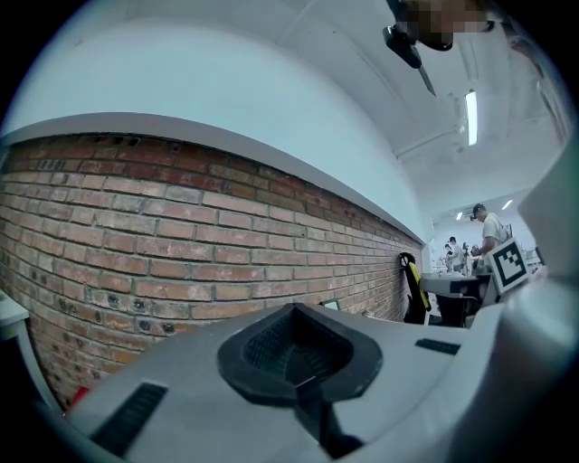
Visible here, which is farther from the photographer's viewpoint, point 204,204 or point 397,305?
point 397,305

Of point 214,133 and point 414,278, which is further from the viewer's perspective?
point 414,278

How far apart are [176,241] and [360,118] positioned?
6.097 ft

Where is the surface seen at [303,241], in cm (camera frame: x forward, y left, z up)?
(58.0, -5.5, -3.7)

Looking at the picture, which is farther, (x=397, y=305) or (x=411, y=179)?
(x=411, y=179)

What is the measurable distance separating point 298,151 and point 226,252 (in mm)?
440

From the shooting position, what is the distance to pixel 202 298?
0.338 meters

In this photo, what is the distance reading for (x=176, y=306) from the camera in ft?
0.963

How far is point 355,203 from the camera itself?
2.599 feet

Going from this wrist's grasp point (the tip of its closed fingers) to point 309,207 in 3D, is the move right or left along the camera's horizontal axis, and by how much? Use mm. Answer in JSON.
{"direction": "right", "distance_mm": 83}

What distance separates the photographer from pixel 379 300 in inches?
34.58

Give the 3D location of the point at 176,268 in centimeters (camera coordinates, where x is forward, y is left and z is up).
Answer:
(31.8, 32.5, -10.0)

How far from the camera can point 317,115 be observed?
611 mm

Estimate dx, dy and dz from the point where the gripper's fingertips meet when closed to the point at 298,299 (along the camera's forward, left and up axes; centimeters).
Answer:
(40.1, -2.2, -21.2)

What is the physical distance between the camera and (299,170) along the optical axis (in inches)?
20.60

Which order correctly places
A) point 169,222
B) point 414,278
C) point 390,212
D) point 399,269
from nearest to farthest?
point 169,222
point 390,212
point 414,278
point 399,269

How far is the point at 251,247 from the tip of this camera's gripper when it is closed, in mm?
375

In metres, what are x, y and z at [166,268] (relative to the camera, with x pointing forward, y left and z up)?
(0.300, 0.352, -0.099)

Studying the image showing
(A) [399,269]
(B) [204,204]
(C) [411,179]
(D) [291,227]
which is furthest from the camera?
(C) [411,179]

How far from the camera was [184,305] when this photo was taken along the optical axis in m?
0.305

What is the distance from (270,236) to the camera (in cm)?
50.0

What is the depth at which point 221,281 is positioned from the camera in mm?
381

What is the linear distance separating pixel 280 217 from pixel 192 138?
1.381 ft

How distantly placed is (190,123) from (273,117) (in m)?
0.302

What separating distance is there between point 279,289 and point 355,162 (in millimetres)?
817

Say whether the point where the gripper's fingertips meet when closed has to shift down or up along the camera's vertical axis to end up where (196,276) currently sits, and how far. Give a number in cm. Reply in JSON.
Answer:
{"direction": "down", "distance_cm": 7.3}

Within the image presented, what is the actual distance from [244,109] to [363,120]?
152.8 cm
